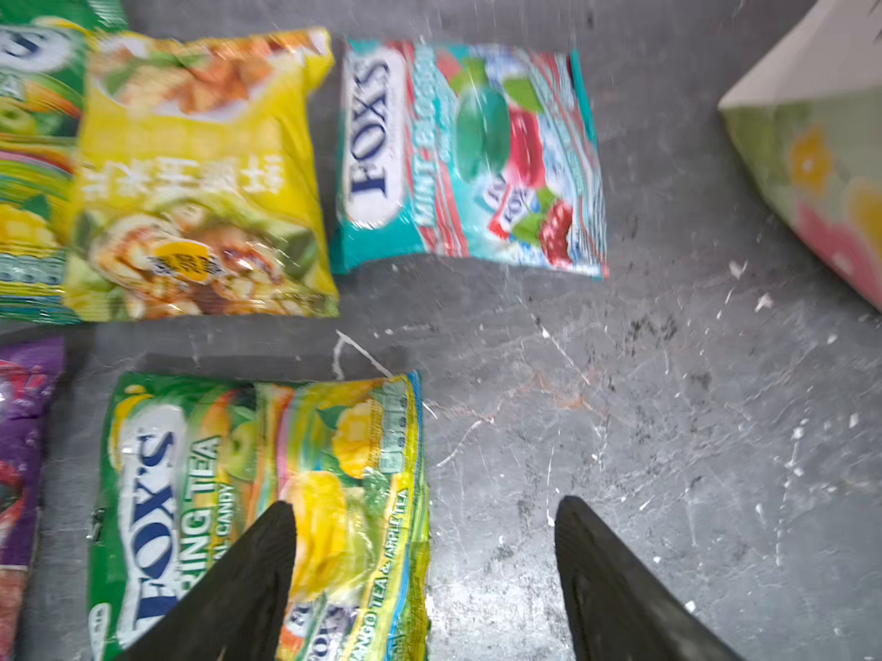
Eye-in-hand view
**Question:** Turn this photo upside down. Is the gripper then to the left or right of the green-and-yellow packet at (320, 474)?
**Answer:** left

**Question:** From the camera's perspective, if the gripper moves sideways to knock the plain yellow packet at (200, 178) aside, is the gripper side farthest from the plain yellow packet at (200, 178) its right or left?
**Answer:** right

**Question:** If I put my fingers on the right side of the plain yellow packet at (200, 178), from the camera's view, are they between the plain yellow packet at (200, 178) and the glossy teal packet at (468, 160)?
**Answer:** yes

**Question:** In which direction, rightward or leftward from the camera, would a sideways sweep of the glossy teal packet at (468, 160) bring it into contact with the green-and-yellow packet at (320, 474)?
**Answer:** leftward

